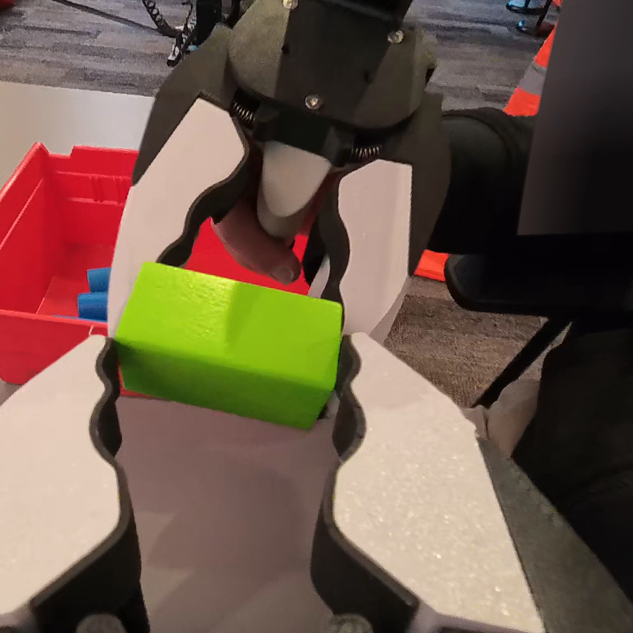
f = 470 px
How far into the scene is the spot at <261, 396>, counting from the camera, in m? 0.128 metres
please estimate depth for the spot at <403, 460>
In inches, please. 3.4 inches
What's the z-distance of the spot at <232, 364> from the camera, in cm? 11.8 centimetres
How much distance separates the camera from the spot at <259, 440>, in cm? 35.9 centimetres
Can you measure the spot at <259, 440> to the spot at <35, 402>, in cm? 28.4 centimetres
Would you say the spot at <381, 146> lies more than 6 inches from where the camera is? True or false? True
